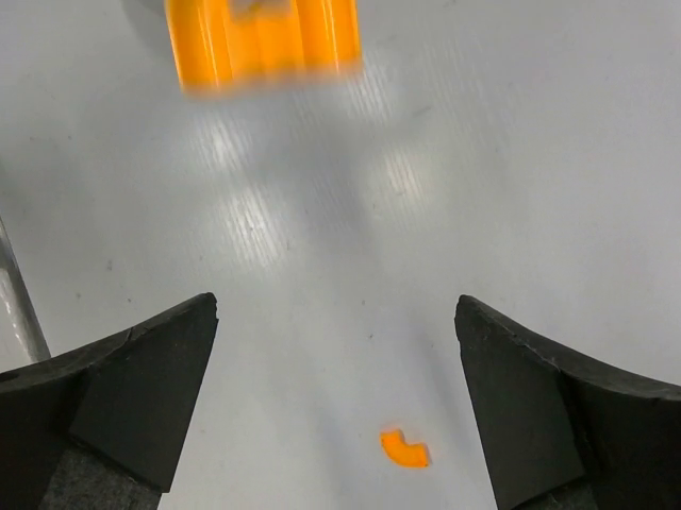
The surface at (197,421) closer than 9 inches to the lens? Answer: no
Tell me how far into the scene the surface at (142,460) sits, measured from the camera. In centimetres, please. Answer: 9.9 centimetres
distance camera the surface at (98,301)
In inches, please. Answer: 14.3 inches
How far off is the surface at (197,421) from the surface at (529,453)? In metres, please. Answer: 0.333 metres
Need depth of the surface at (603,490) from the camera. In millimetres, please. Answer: 66 millimetres
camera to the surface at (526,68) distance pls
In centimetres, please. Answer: 32.1 centimetres
